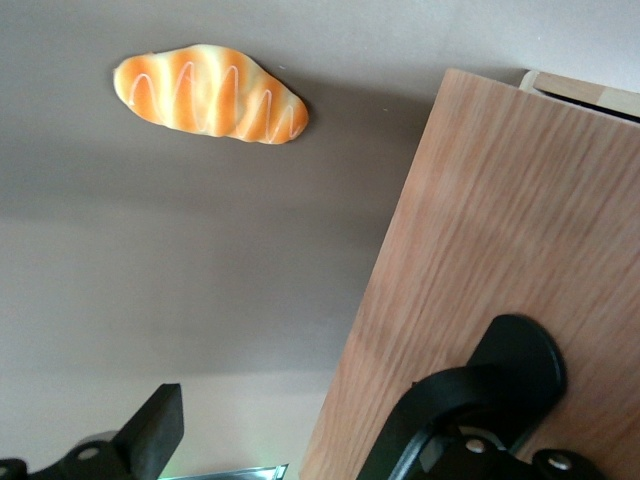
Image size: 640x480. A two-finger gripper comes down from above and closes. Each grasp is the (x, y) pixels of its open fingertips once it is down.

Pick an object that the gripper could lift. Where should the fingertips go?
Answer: [[213, 144], [226, 29]]

